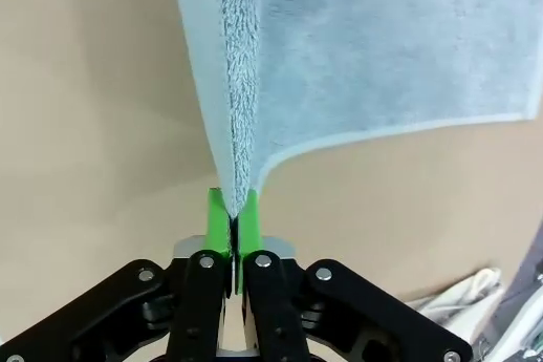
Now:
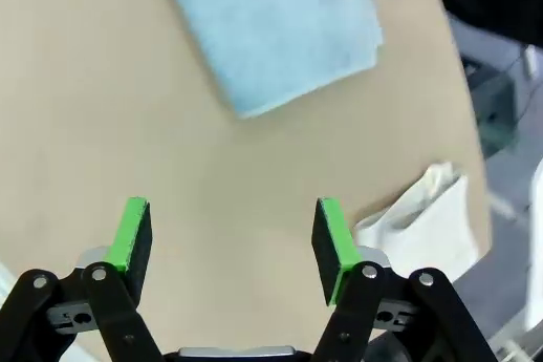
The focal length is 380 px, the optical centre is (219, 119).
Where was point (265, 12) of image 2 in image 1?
[462, 33]
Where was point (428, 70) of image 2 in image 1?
[538, 174]
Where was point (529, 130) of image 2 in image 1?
hidden
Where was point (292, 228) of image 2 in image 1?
hidden
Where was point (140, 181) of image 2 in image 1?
[189, 187]
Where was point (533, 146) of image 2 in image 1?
hidden
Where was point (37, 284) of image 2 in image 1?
on the gripper
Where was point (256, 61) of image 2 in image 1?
[423, 90]
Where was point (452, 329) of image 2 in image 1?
on the gripper
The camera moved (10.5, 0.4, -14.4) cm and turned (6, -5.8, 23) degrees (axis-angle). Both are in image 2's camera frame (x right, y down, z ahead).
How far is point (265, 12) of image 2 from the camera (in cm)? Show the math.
In image 1: (462, 33)
Lens distortion: too large to triangulate
Depth by eye ≈ 34.5 cm
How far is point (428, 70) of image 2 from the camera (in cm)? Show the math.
In image 1: (538, 174)
Lens distortion: too large to triangulate
Depth by eye ≈ 39.0 cm
